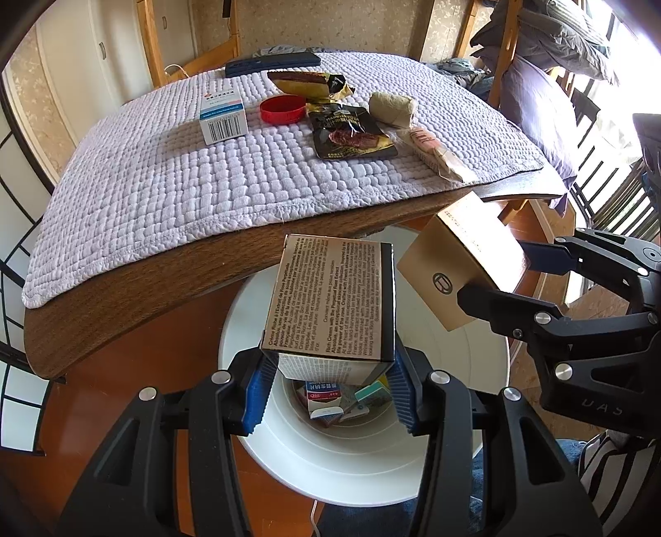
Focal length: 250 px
Input: The black snack pouch at (351, 139) closer than the black-and-tan printed carton at (331, 304)? (yes/no)
Output: No.
Input: The quilted table at (165, 186) closer than the beige roll at (391, 110)? (yes/no)
Output: Yes.
Input: Point (286, 366) closer than the white bin at (364, 471)? (yes/no)
Output: Yes.
Input: The red lid at (283, 110) closer than the white-blue medicine box at (223, 114)? (yes/no)
Output: No.
Input: The yellow snack bag at (310, 83) closer than point (225, 257)? (yes/no)
Output: No.
Input: Point (349, 435) closer than point (332, 191)? (yes/no)
Output: No.
